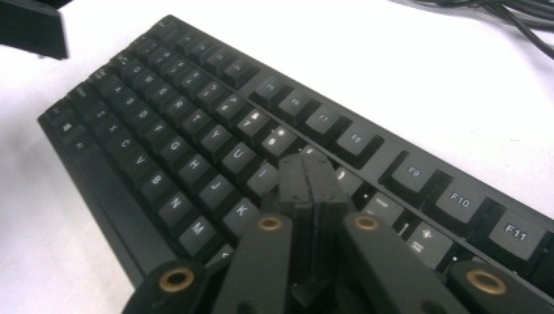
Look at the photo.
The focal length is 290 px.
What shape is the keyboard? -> The keyboard is a long rectangle.
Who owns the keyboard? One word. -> Unknown
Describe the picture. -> A black keyboard lies on a white surface, with a dark gripper in front of it and some black cables in the top right corner.
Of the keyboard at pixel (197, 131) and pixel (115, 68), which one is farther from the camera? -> Pixel (115, 68).
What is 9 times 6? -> 9 times 6 is 54.
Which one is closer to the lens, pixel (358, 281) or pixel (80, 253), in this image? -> Pixel (358, 281).
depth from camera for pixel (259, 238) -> About 0.063 meters.
